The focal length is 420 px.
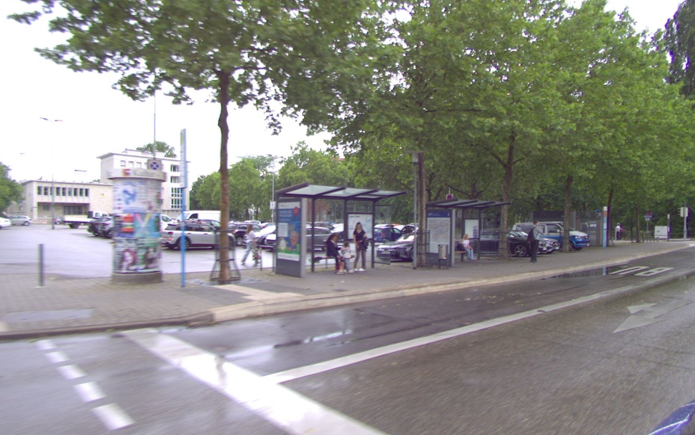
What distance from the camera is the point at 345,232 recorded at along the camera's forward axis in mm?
15519

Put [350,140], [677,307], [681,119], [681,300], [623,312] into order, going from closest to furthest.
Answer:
[623,312], [677,307], [681,300], [350,140], [681,119]

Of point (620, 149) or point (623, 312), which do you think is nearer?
point (623, 312)

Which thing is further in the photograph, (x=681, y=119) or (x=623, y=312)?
(x=681, y=119)

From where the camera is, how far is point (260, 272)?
13.4m

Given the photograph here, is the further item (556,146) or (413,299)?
(556,146)

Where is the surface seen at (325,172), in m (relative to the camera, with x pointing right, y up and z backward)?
(-3.89, 7.42, -72.18)

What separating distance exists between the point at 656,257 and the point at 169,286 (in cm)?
2362

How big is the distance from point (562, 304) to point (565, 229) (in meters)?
22.3

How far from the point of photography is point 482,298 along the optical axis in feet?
31.5

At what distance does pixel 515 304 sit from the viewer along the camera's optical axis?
353 inches

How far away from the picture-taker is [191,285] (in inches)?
396

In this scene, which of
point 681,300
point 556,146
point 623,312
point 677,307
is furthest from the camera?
point 556,146

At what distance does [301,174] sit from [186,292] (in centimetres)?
6170

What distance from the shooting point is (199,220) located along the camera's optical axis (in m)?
23.2

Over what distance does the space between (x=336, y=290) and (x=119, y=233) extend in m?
5.80

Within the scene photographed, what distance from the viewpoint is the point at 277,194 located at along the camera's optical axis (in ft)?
44.2

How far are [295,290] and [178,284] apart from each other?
10.5 feet

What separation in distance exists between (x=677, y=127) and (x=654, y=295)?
1879 cm

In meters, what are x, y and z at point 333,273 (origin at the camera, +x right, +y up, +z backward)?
(-0.45, -1.74, -13.53)

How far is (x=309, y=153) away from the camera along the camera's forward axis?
73538mm

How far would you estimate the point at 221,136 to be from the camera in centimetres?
1125

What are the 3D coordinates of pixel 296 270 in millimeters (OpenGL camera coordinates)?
(-1547, -1530, -12600)
